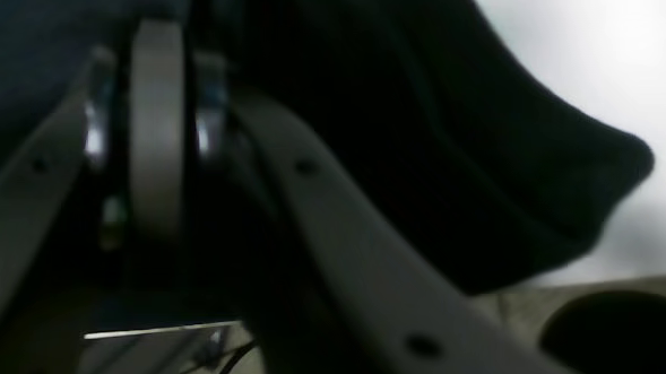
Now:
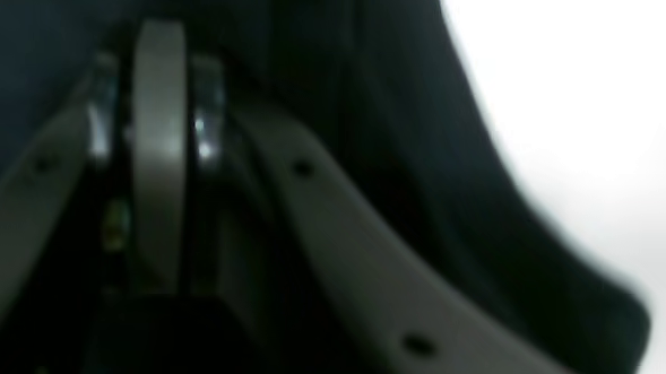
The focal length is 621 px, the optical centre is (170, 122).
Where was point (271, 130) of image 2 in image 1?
on the gripper
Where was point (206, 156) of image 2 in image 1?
moved
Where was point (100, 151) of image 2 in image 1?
on the gripper
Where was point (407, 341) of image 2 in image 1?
on the gripper
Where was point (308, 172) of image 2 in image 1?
on the gripper
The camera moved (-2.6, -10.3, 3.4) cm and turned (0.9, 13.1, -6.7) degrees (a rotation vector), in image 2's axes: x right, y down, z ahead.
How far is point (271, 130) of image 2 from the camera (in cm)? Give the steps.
In image 1: it moves with the camera, so can't triangulate
Estimated depth ≈ 9.2 cm
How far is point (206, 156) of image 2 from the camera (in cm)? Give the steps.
In image 1: it moved, so can't triangulate
Estimated depth ≈ 9.5 cm
